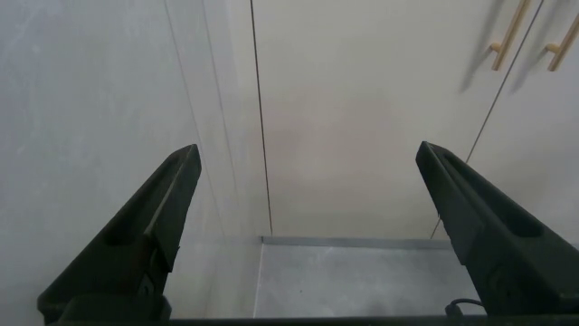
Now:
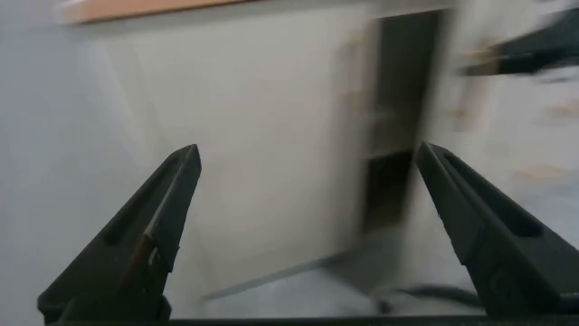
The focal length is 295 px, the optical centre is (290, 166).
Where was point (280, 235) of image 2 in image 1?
[351, 199]
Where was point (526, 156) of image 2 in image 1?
out of view
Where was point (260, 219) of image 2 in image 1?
[336, 174]
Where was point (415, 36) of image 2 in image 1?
out of view
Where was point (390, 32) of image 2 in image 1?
out of view
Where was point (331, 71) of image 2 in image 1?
[474, 14]
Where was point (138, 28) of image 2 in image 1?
out of view
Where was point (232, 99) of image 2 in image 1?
[346, 24]
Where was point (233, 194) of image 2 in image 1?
[317, 138]
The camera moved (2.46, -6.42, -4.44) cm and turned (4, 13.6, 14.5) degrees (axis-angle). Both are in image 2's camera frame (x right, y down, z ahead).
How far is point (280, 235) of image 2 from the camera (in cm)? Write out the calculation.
In image 1: (351, 199)
Lens distortion: small
Without the rotation = (351, 199) rotated by (-4, -13.6, -14.5) degrees = (290, 211)
Parallax in y = 211 - 235 = -24 px
Pixels from centre = 211 - 166 = 45 px
Depth = (focal length * move down - pixels from centre * move ahead) / parallax = (295 * (-6.42) - 45 * (-4.44)) / (-24) = (-1893.9 - (-199.8)) / (-24) = -1694.1 / (-24) = 70.6 cm
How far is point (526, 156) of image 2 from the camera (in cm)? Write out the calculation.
In image 1: out of view, so can't triangulate
Depth by eye: about 86.7 cm
